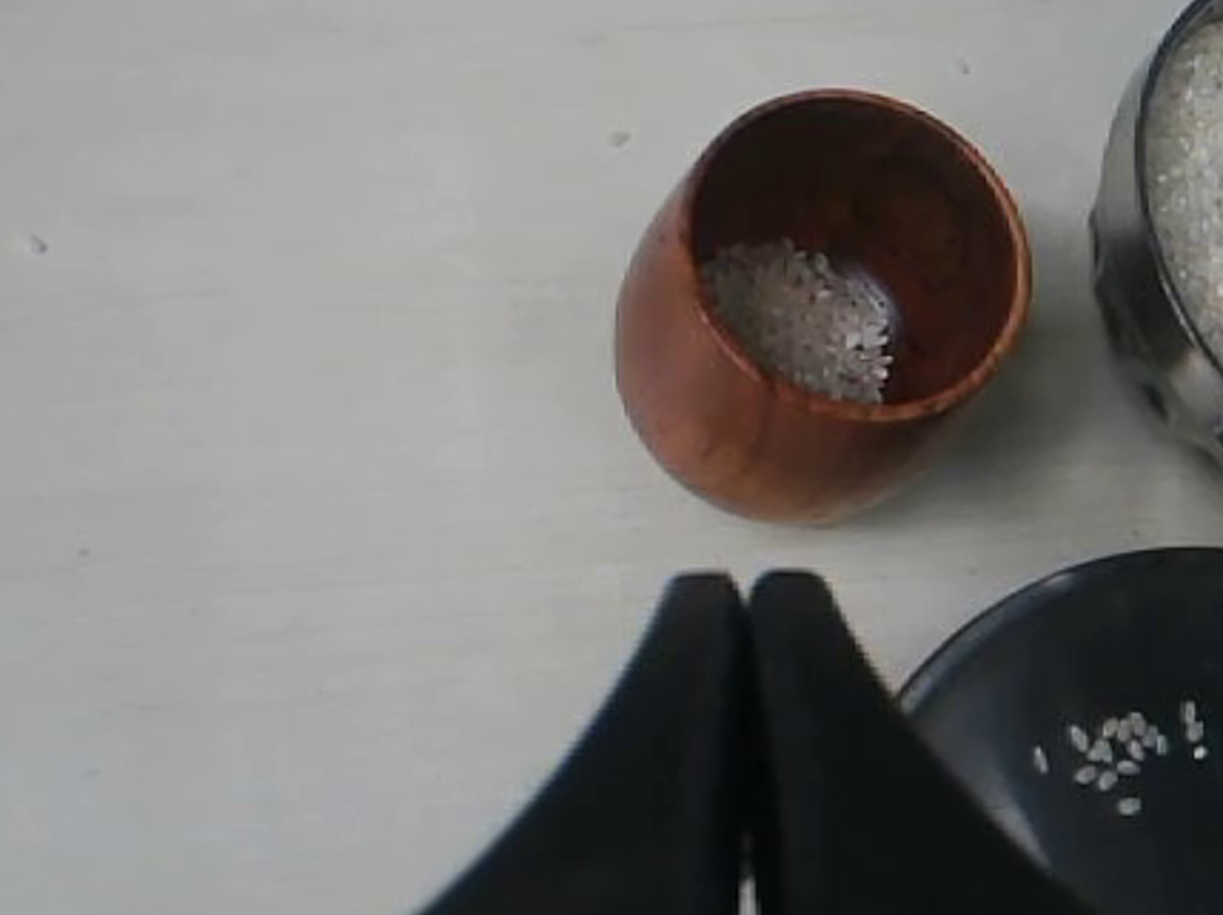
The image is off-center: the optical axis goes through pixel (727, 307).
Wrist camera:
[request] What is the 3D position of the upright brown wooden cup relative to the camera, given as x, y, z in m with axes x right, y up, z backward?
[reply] (0.008, -0.019, -0.239)
